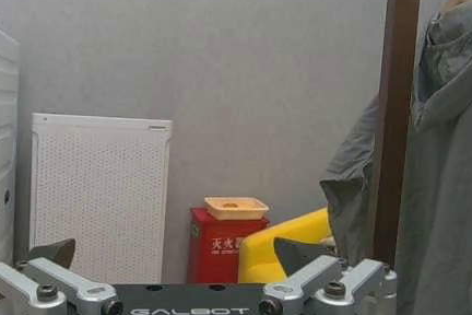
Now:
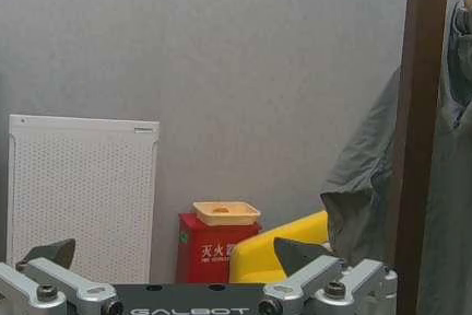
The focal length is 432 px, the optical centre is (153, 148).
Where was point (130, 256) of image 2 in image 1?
[144, 246]
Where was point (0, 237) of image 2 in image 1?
[22, 228]
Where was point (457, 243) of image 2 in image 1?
[427, 224]
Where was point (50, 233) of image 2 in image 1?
[70, 224]
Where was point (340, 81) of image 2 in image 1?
[347, 82]
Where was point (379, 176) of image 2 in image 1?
[371, 167]
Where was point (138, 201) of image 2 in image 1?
[151, 195]
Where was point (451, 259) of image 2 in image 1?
[423, 238]
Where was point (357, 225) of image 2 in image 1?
[348, 212]
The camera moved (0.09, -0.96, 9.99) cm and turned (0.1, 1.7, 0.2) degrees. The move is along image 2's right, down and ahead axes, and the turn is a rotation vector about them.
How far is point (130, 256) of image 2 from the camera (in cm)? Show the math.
Same point in image 1: (144, 246)
Lens distortion: small
Without the rotation = (144, 246) rotated by (-0.1, -1.7, -0.2) degrees = (132, 247)
Shift in y = 247 − 256 = -9 px, too small to triangulate
Estimated depth ≈ 158.7 cm
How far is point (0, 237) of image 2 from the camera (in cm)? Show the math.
Same point in image 1: (22, 228)
Lens distortion: small
Without the rotation = (22, 228) rotated by (-0.1, -1.7, -0.2) degrees = (8, 230)
Shift in x = 8 − 0 = 8 px, too small to triangulate
Estimated depth ≈ 170.5 cm
